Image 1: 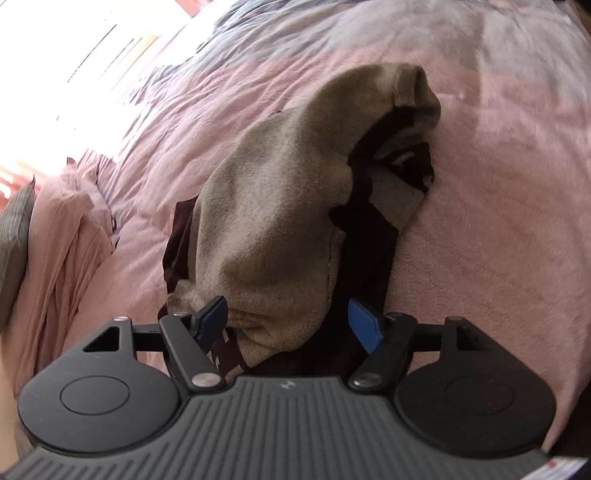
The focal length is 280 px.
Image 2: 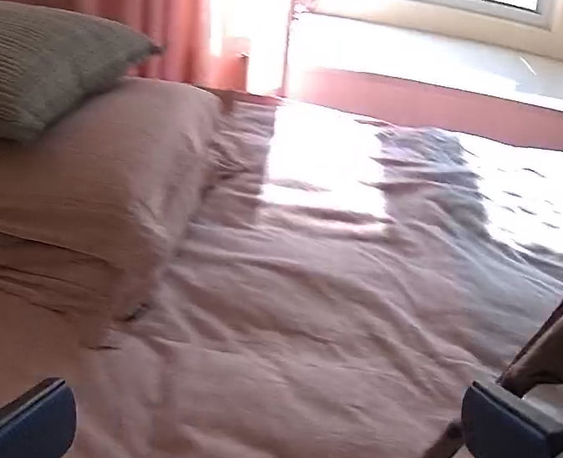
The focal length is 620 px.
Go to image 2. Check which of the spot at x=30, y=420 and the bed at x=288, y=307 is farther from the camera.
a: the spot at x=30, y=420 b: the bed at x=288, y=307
b
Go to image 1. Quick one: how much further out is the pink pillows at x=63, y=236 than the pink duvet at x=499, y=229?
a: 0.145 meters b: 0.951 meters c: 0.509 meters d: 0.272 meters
d
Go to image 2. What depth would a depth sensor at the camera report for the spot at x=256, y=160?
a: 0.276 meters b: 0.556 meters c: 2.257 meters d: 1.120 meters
d
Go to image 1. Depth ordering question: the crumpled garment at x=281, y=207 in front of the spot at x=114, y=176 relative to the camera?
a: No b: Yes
b
